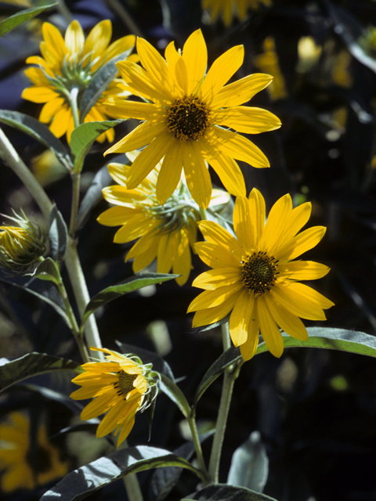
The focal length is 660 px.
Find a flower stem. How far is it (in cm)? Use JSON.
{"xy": [223, 409], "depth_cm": 31.3}
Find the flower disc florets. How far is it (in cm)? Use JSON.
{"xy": [188, 118], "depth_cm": 30.7}
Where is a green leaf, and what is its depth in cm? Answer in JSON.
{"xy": [124, 290], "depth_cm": 30.1}
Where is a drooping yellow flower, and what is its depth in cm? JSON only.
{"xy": [190, 117], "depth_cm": 30.5}
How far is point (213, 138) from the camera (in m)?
0.314
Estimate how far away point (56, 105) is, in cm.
36.7
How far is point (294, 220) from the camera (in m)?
0.298
